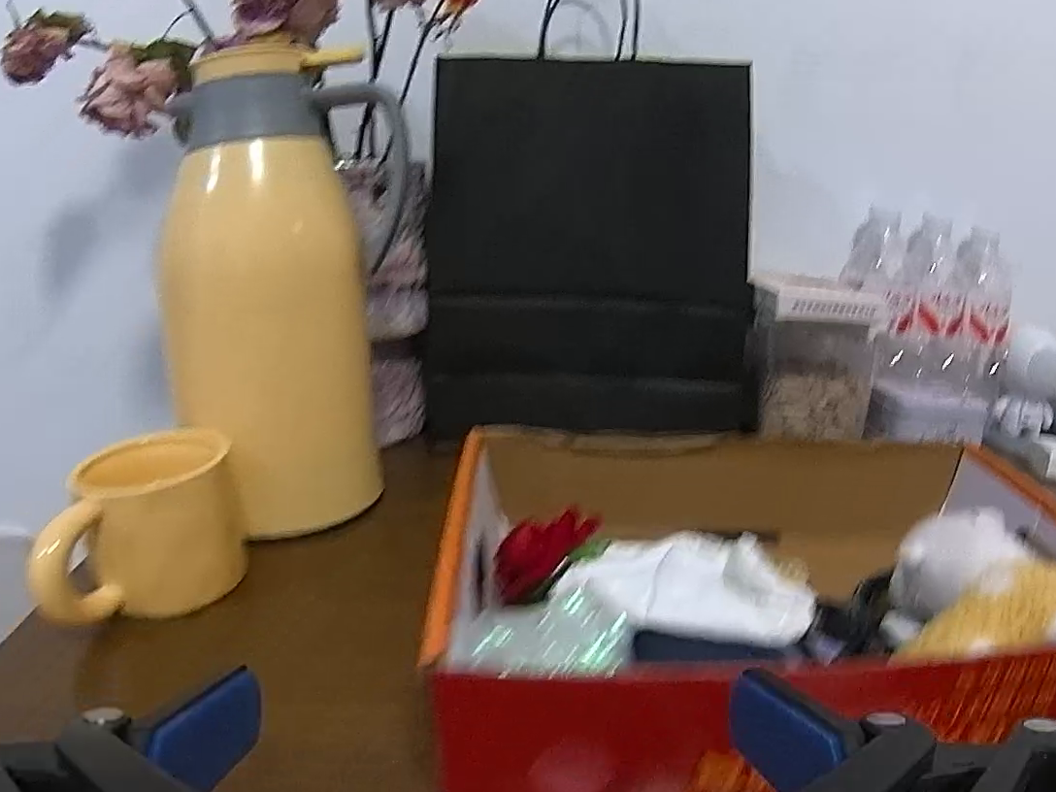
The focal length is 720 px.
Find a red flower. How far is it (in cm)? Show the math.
Pixel: (536, 548)
Edge pixels: (498, 592), (574, 508)
Span in the image = sqrt((574 - 498)^2 + (592 - 508)^2) = 113 px
Real span: about 5.5 cm
Distance from the camera = focal length * real span / span in the image = 720 * 5.5 / 113 = 35.0 cm
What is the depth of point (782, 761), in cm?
11.1
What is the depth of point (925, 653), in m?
0.245
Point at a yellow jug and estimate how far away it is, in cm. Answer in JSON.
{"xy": [261, 250], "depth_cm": 38.8}
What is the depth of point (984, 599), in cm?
24.6
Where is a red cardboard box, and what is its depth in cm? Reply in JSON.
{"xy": [639, 742], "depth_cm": 21.9}
